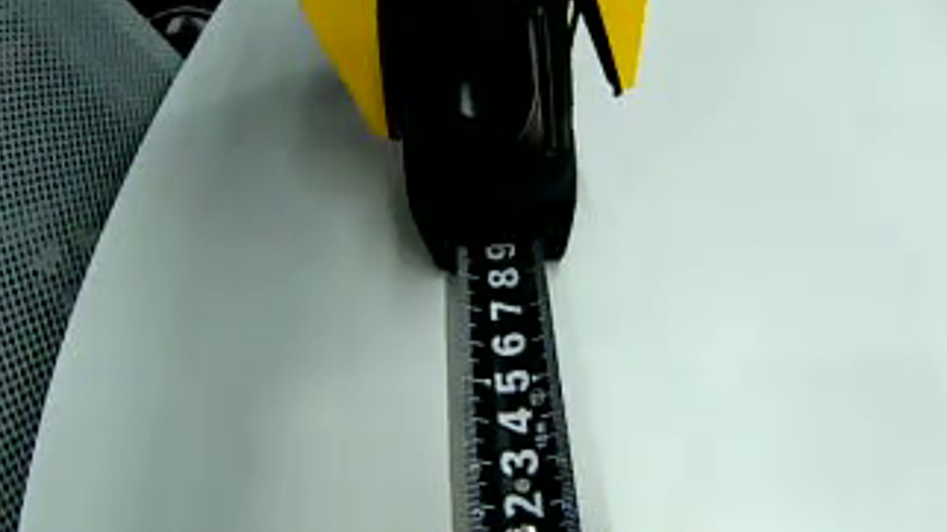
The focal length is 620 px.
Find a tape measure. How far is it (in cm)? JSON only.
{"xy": [516, 457], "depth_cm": 12.9}
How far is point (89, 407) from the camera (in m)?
0.15
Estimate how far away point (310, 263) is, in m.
0.18
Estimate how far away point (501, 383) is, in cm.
14.1
